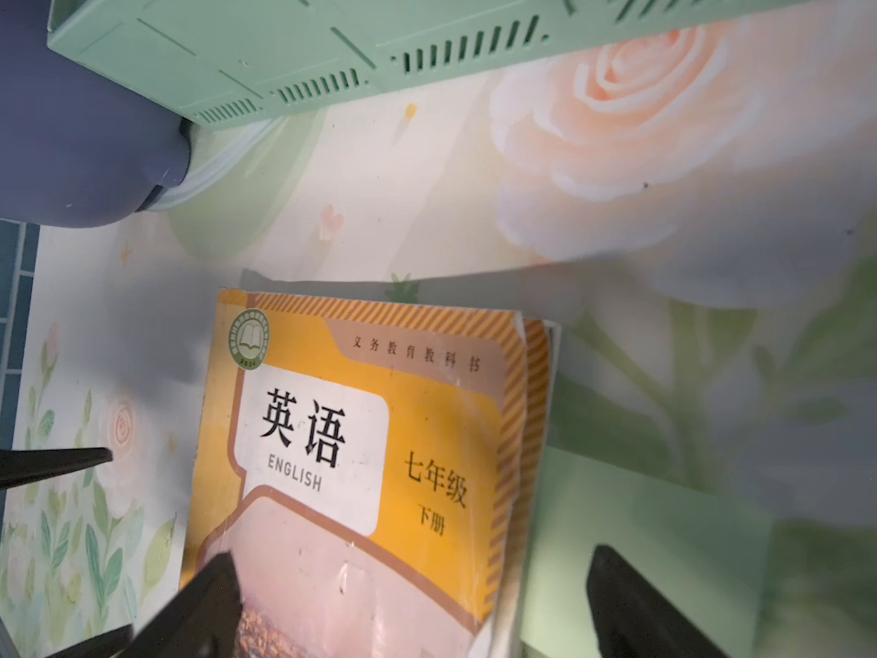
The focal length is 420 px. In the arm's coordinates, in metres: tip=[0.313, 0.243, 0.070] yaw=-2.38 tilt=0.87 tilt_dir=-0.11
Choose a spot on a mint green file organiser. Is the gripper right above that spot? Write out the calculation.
Mint green file organiser: pixel (247, 27)
Spot straight below the gripper: (476, 523)
Offset right in the picture ≈ -0.073 m
Offset up in the picture ≈ 0.167 m
Picture right, in the arm's axes = (cos(yaw), sin(yaw)) = (cos(-2.38), sin(-2.38)) = (-0.724, -0.690)
Picture up, in the arm's axes = (-sin(yaw), cos(yaw)) = (0.690, -0.724)
Move = offset right × picture right + offset up × picture up = -0.073 × (-0.724, -0.690) + 0.167 × (0.690, -0.724) = (0.168, -0.071) m
New position = tip + move = (0.313, 0.243) + (0.168, -0.071) = (0.481, 0.172) m
Distance to move = √(0.168² + (-0.071)²) = 0.182 m
Lined up (within 0.02 m)? 0.182 ≥ 0.02, so no
